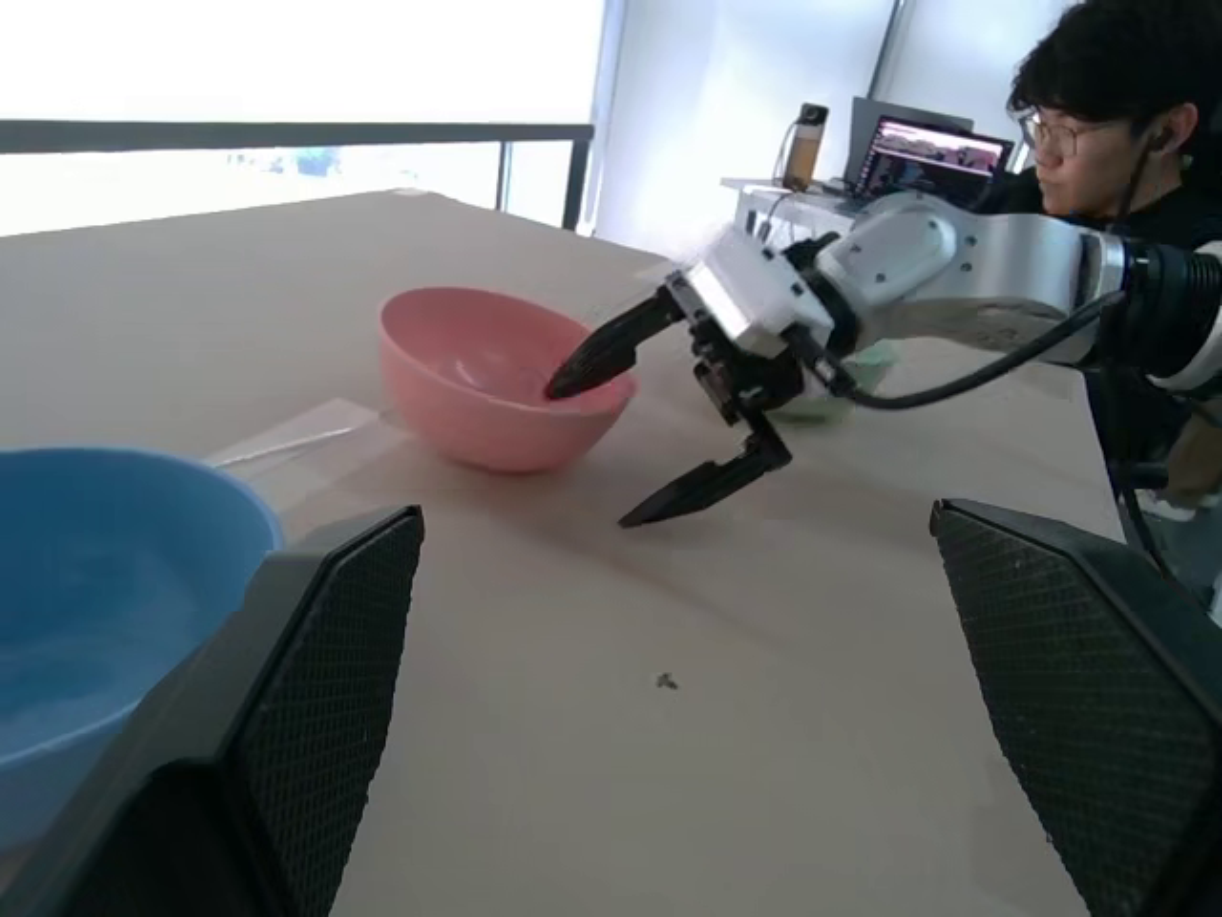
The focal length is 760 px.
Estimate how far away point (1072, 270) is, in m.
0.35
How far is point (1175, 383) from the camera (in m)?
0.37
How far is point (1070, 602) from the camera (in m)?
0.07
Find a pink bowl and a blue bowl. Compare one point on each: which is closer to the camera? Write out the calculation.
Pink bowl: pixel (468, 354), depth ≈ 42.6 cm
Blue bowl: pixel (134, 553), depth ≈ 24.9 cm
Depths: 24.9 < 42.6
Closer to the camera: blue bowl
